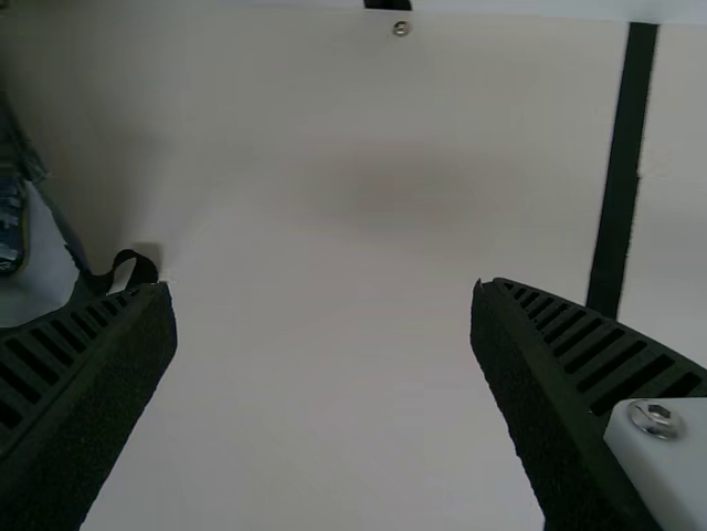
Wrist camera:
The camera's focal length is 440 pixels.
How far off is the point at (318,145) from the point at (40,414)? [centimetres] Close to 28.2 centimetres.
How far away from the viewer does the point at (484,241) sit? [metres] 0.280 metres.
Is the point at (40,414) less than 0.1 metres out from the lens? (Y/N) Y
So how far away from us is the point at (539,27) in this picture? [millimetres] Depth: 313 millimetres.
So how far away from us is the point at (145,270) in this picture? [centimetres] I'd estimate 32.6 centimetres.
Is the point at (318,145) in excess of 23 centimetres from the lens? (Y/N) Y
